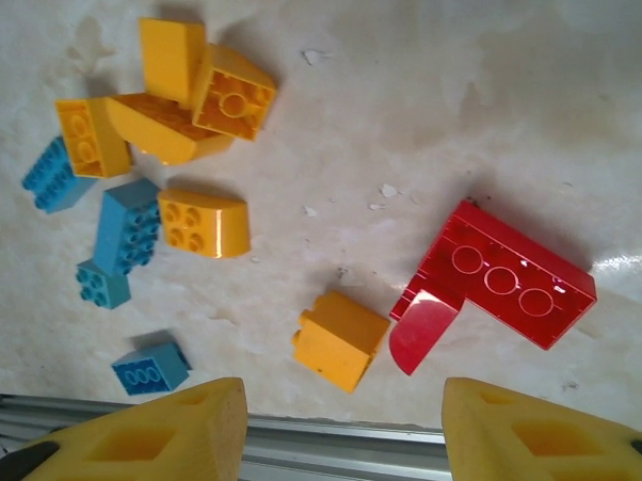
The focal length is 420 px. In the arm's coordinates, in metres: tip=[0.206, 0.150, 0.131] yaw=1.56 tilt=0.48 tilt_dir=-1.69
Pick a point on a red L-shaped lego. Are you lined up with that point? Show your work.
Red L-shaped lego: at (501, 283)
Spot straight below the gripper: (454, 237)
Offset right in the picture ≈ 0.022 m
Offset up in the picture ≈ -0.015 m
Picture right, in the arm's axes = (cos(yaw), sin(yaw)) = (cos(1.56), sin(1.56)) = (0.011, 1.000)
Picture up, in the arm's axes = (-sin(yaw), cos(yaw)) = (-1.000, 0.011)
Move = offset right × picture right + offset up × picture up = 0.022 × (0.011, 1.000) + (-0.015) × (-1.000, 0.011) = (0.015, 0.022) m
New position = tip + move = (0.206, 0.150) + (0.015, 0.022) = (0.221, 0.172) m
Distance to move = √(0.015² + 0.022²) = 0.027 m
Lined up (within 0.02 m)? 0.027 ≥ 0.02, so no
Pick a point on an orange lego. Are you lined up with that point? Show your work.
Orange lego: at (341, 339)
Spot straight below the gripper: (454, 237)
Offset right in the picture ≈ -0.047 m
Offset up in the picture ≈ -0.060 m
Picture right, in the arm's axes = (cos(yaw), sin(yaw)) = (cos(1.56), sin(1.56)) = (0.011, 1.000)
Picture up, in the arm's axes = (-sin(yaw), cos(yaw)) = (-1.000, 0.011)
Move = offset right × picture right + offset up × picture up = -0.047 × (0.011, 1.000) + (-0.060) × (-1.000, 0.011) = (0.059, -0.048) m
New position = tip + move = (0.206, 0.150) + (0.059, -0.048) = (0.265, 0.102) m
Distance to move = √(0.059² + (-0.048)²) = 0.076 m
Lined up (within 0.02 m)? 0.076 ≥ 0.02, so no
